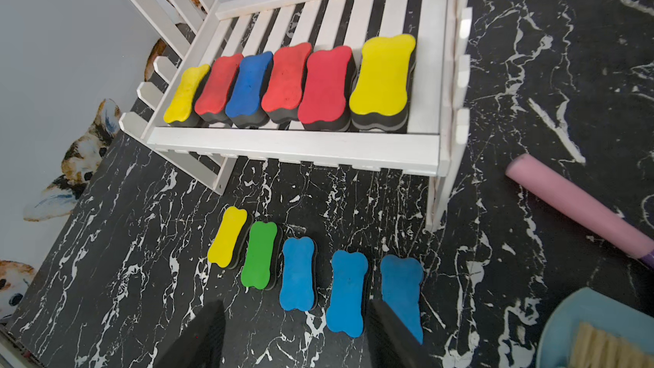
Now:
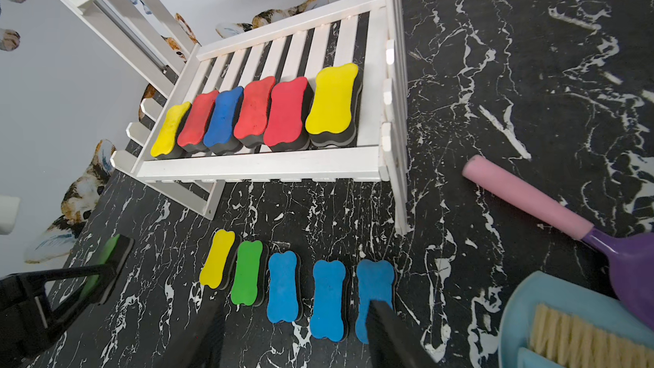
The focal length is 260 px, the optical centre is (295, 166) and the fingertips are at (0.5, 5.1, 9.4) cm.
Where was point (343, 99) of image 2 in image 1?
[397, 77]
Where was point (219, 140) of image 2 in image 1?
[244, 111]
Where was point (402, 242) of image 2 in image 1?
[431, 239]
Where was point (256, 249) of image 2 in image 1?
[269, 231]
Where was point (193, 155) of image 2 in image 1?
[211, 125]
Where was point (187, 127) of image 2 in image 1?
[206, 93]
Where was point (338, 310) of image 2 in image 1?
[357, 304]
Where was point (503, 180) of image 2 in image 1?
[555, 184]
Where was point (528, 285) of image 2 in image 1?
[573, 301]
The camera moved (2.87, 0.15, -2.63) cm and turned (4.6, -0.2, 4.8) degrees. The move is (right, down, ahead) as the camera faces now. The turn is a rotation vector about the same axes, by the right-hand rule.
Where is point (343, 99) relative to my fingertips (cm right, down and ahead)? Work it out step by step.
Match in image 1: (397, 77)
Lens distortion: small
Without the rotation = (397, 77) rotated by (-4.6, 0.2, -4.8) degrees = (389, 92)
Disparity in x = 389 - 343 = 46 px
Pixels from centre = 389 - 295 = 94 px
Depth = (focal length * move right - pixels from centre * move ahead) / disparity = (260 * 2.87 - 94 * (-2.63)) / 46 = (746.2 - (-247.22)) / 46 = 993.42 / 46 = 21.6 cm
Right of the camera ≈ 4.0 cm
Down from the camera ≈ -5.1 cm
From the fingertips = (right, down, depth) - fingertips = (4.0, -5.1, 21.6) - (0.5, 5.1, 9.4) = (3.5, -10.2, 12.2) cm
Between the fingers? no
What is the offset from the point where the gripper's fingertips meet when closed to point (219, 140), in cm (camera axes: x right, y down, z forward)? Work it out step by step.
Match in image 1: (244, 111)
Lens distortion: small
Without the rotation = (244, 111) rotated by (-4.6, 0.2, -4.8) degrees = (242, 137)
Disparity in x = 242 - 219 = 23 px
Pixels from centre = 242 - 295 = -53 px
Depth = (focal length * move right - pixels from centre * move ahead) / disparity = (260 * 2.87 - (-53) * (-2.63)) / 23 = (746.2 - 139.39) / 23 = 606.81 / 23 = 26.4 cm
Right of the camera = (x - centre x) * depth / focal length = (219 - 295) * 26.4 / 260 = -7.7 cm
Down from the camera = (y - centre y) * depth / focal length = (140 - 166) * 26.4 / 260 = -2.6 cm
From the fingertips = (right, down, depth) - fingertips = (-7.7, -2.6, 26.4) - (0.5, 5.1, 9.4) = (-8.2, -7.7, 17.0) cm
Between the fingers? no
